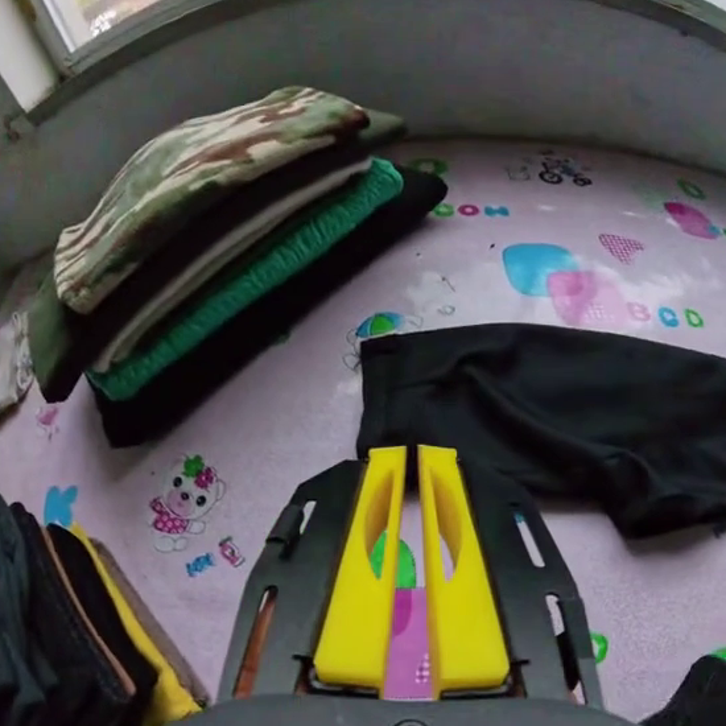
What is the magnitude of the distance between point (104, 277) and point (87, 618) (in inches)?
12.23

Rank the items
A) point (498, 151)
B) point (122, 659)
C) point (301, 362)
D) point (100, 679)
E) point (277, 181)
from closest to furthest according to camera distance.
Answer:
1. point (100, 679)
2. point (122, 659)
3. point (277, 181)
4. point (301, 362)
5. point (498, 151)

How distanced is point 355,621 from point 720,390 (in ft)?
1.705

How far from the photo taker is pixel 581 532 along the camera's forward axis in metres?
0.292

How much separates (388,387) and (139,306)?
26.8 cm

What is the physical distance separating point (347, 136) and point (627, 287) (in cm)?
41.4

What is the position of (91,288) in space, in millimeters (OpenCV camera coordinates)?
(-246, -81, 293)

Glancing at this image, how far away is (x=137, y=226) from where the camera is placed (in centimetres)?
30.3

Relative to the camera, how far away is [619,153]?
66.6cm

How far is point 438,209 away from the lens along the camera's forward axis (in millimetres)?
585

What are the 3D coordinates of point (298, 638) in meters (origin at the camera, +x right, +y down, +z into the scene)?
(-0.014, 0.051, 0.056)

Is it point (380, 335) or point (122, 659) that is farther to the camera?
point (380, 335)

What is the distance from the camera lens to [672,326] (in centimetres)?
40.4

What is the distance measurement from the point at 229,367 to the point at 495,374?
1.049 feet

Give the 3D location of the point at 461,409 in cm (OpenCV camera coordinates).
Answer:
(10.0, 4.6, 36.7)

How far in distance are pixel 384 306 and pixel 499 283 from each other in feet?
0.515

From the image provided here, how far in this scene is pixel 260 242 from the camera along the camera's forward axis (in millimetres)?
412

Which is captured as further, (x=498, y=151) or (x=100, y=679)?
(x=498, y=151)

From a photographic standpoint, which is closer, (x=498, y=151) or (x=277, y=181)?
(x=277, y=181)

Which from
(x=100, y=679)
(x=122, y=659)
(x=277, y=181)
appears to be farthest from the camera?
(x=277, y=181)

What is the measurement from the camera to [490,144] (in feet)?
2.297

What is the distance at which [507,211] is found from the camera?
0.564 m

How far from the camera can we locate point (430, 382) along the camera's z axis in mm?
375
